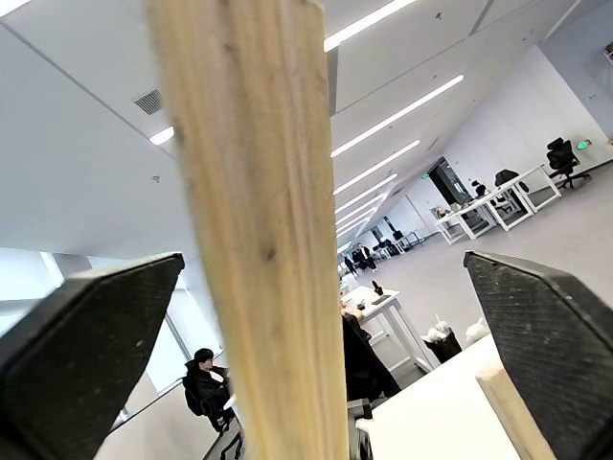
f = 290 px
[request] The surface at (560, 432) and the surface at (295, 72): how much farther off is the second one? Give it in cm. A rough figure will do.
[reply] 2 centimetres.
[request] How far into the scene is the surface at (531, 274), counting from the camera?
A. 12 centimetres
B. 23 centimetres
C. 6 centimetres
D. 3 centimetres
[reply] C
[request] Depth to the surface at (231, 252), please.
A. 16 centimetres
B. 8 centimetres
[reply] B
[request] Work out how far the surface at (294, 172) is from the camera's viewpoint.
A. 8 centimetres
B. 5 centimetres
C. 14 centimetres
[reply] A
[request] Report the depth value at the surface at (100, 312).
A. 11 centimetres
B. 33 centimetres
C. 19 centimetres
D. 6 centimetres
[reply] D
[request] Distance of the surface at (541, 334) from the lens?
A. 6 centimetres
B. 14 centimetres
[reply] A
[request] What distance is there between the surface at (531, 274) and the surface at (100, 312)?
A. 5 centimetres
B. 9 centimetres
C. 2 centimetres
[reply] B
